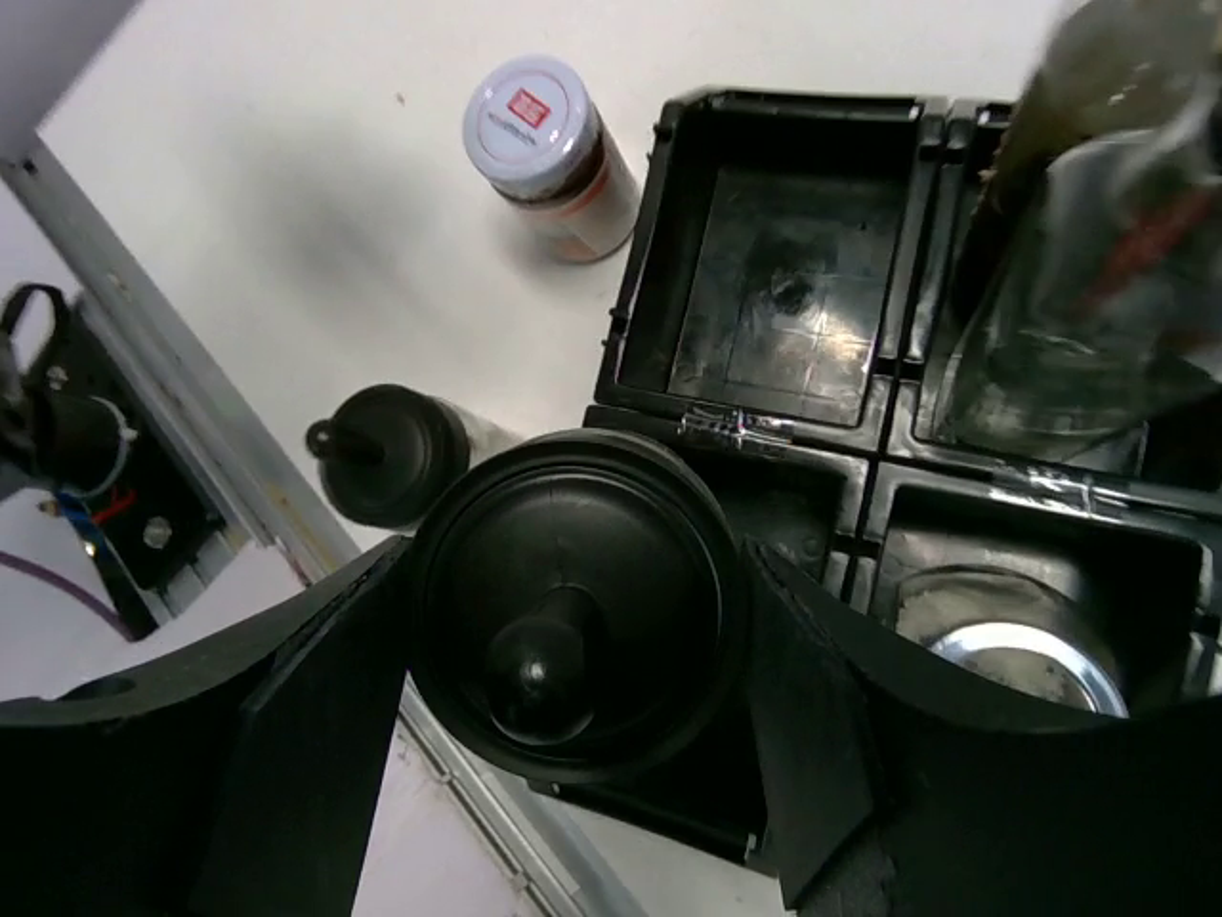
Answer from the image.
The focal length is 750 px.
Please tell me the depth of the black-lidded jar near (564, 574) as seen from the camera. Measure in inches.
about 5.0 inches
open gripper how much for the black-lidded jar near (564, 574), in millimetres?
about 58 millimetres
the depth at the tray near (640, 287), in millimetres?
about 326 millimetres
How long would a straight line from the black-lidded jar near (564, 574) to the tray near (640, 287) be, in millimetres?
about 223 millimetres
